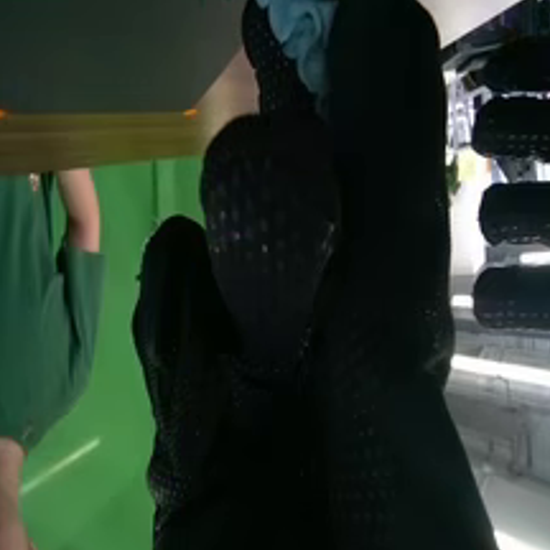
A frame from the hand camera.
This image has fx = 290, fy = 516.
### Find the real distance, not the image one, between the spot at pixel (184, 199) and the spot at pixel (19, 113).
It's about 127.1 cm.

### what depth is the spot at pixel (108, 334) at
The depth is 117.3 cm.

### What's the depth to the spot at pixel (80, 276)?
I'd estimate 64.0 cm.

